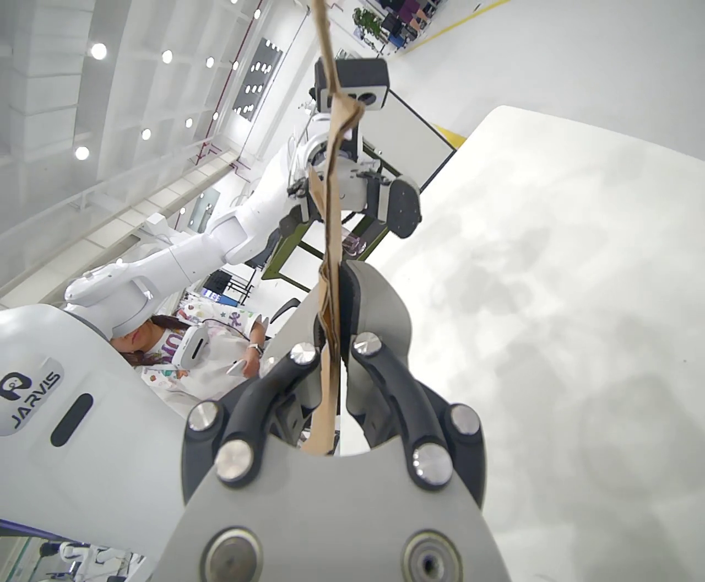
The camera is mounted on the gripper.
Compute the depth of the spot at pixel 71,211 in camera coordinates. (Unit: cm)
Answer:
Roughly 420.3 cm from the viewpoint.
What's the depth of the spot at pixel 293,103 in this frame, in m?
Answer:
Depth: 6.006 m.
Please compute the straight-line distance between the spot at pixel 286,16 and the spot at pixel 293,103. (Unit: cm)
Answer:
Just about 176.3 cm.
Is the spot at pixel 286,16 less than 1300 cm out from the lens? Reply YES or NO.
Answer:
YES
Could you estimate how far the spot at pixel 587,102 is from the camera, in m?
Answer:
Roughly 1.046 m.
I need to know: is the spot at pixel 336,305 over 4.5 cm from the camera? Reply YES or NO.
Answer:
YES
